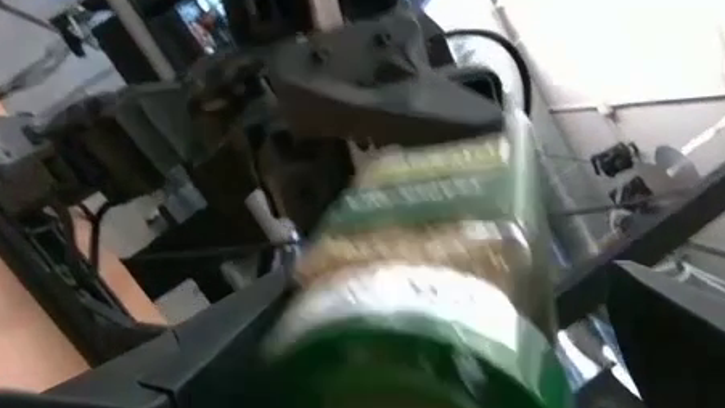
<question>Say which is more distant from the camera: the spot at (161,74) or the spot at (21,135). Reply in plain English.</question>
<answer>The spot at (161,74) is farther.</answer>
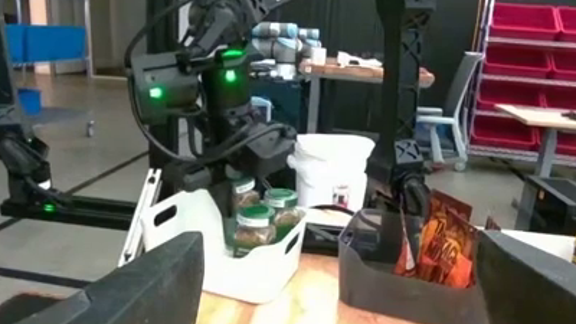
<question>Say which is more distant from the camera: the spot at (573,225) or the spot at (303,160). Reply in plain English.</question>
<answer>The spot at (303,160) is farther.</answer>
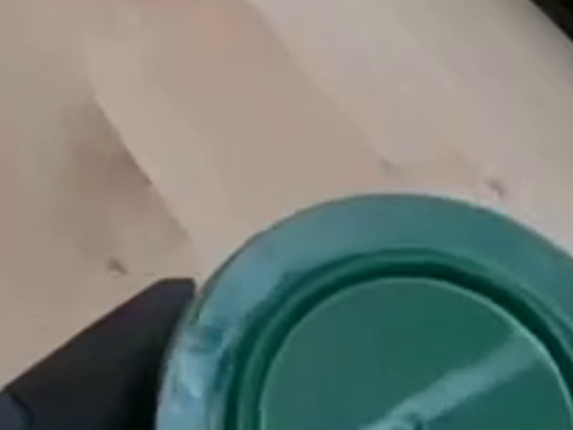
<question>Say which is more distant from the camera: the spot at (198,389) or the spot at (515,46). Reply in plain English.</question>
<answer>The spot at (515,46) is farther.</answer>
